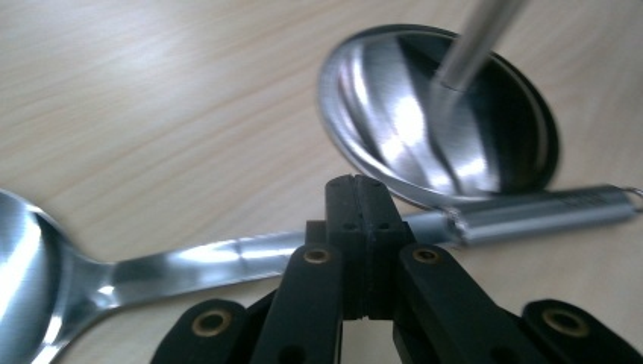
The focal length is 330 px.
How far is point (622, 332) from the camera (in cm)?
14.3
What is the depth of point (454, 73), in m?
0.186
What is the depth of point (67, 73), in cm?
16.9
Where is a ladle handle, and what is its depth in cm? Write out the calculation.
Pixel: (464, 58)
Edges: (466, 30), (490, 46)
Size in the image = √((490 - 466)² + (46 - 30)²) = 29 px
True size ≈ 1.5 cm
Distance = focal length · true size / size in the image = 330 · 1.5 / 29 = 17.1 cm
